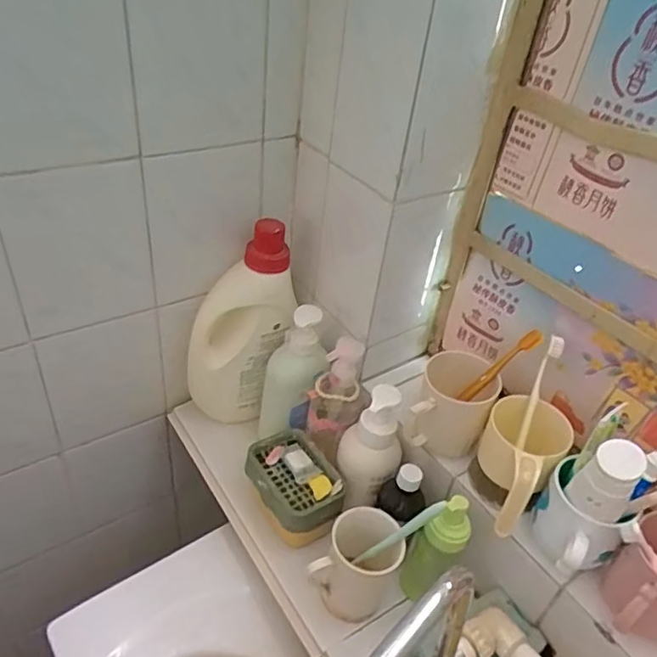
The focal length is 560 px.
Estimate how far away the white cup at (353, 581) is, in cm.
61.0
